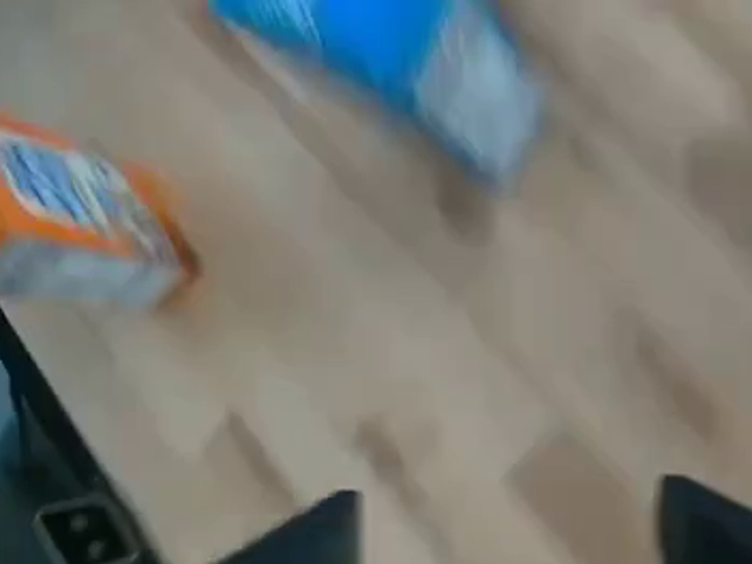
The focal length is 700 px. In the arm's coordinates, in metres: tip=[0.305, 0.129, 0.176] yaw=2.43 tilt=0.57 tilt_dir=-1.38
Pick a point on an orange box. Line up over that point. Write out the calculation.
Orange box: at (33, 221)
Where the gripper would land: (682, 426)
Error right in the picture ≈ -0.241 m
Error up in the picture ≈ 0.083 m
Picture right, in the arm's axes = (cos(yaw), sin(yaw)) = (cos(2.43), sin(2.43)) = (-0.757, 0.653)
Picture up, in the arm's axes = (-sin(yaw), cos(yaw)) = (-0.653, -0.757)
Move = error right · picture right + error up · picture up = -0.241 · (-0.757, 0.653) + 0.083 · (-0.653, -0.757) = (0.128, -0.220) m
Goal = tip + move = (0.305, 0.129) + (0.128, -0.220) = (0.433, -0.091) m
Length of the move = √(0.128² + (-0.220)²) = 0.255 m
Lined up before the move (within 0.02 m)? 0.255 ≥ 0.02, so no
